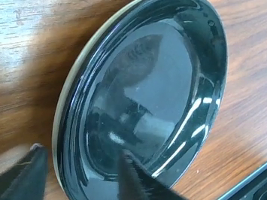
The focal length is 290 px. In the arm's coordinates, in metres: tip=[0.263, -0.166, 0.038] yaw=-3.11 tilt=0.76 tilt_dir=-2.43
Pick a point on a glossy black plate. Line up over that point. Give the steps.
Glossy black plate: at (153, 89)
Spot straight below the gripper: (75, 149)
Offset right in the image ≈ 0.070 m
Offset up in the image ≈ 0.015 m
Image right, in the arm's axes = (cos(yaw), sin(yaw)) = (cos(-3.11), sin(-3.11)) = (-1.000, -0.032)
Image up, in the arm's axes = (-sin(yaw), cos(yaw)) = (0.032, -1.000)
Move = offset right * image right + offset up * image up = 0.070 * (-1.000, -0.032) + 0.015 * (0.032, -1.000) = (-0.070, -0.017) m
Target = tip + move = (0.263, -0.166) + (-0.070, -0.017) = (0.193, -0.183) m
Distance to move = sqrt((-0.070)^2 + (-0.017)^2) = 0.072 m
Lined up before moving (within 0.02 m)? 0.072 >= 0.02, so no
